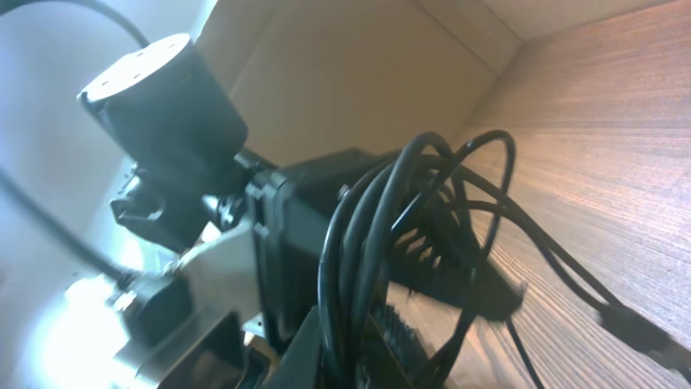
Can you tell how far the spot at pixel (607, 334) is from the camera? Round it. Spell it out.
forty centimetres

Can you tell how far the spot at pixel (313, 358) is from the camera? Round it. Spell it out.
six centimetres

Can you tell how far the spot at pixel (159, 370) is from the camera? Round it. Spell it out.
twelve centimetres

Can you tell how far the spot at pixel (279, 78) is from the camera? Round it. Spell it out.
ninety-six centimetres

